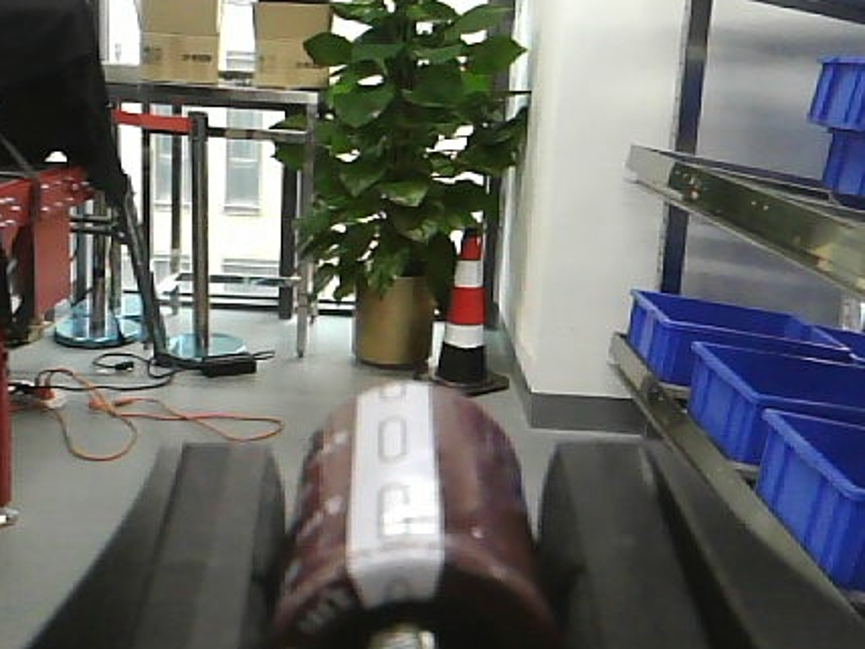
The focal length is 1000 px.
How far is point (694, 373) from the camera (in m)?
2.15
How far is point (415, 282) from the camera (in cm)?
313.9
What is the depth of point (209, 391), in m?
2.96
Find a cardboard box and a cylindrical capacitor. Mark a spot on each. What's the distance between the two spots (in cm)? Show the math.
Cardboard box: at (176, 21), depth ≈ 306.1 cm
Cylindrical capacitor: at (415, 627), depth ≈ 8.9 cm
Difference in the image plane ≈ 100.3 cm
Depth difference = 306.1 - 8.9 = 297.2 cm
Straight-line distance = sqrt(difference in the image plane^2 + depth difference^2) = sqrt(100.3^2 + 297.2^2) = 313.7 cm
